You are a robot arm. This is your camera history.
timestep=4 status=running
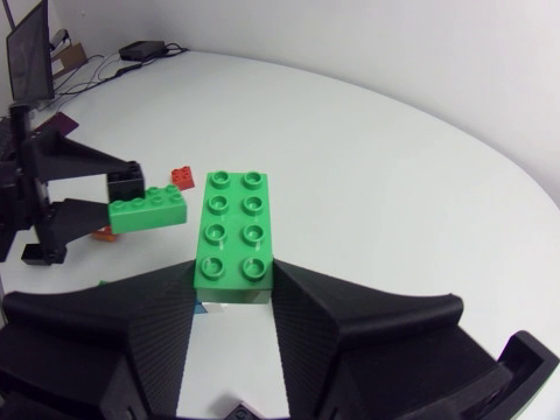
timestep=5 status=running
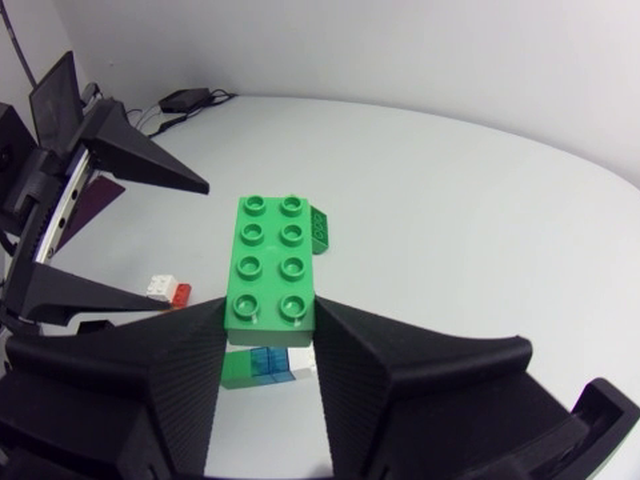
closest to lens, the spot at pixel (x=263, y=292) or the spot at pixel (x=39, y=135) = the spot at pixel (x=263, y=292)
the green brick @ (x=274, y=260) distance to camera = 0.11m
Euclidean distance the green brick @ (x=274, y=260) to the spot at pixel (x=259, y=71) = 0.93m
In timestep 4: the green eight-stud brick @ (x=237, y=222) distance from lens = 0.11m
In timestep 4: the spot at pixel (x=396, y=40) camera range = 0.48m
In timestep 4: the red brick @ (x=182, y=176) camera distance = 0.38m
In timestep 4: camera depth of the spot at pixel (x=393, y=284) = 0.30m
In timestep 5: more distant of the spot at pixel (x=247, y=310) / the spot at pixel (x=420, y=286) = the spot at pixel (x=420, y=286)
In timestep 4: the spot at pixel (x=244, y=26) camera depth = 0.68m
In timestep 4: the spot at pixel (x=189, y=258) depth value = 0.32m
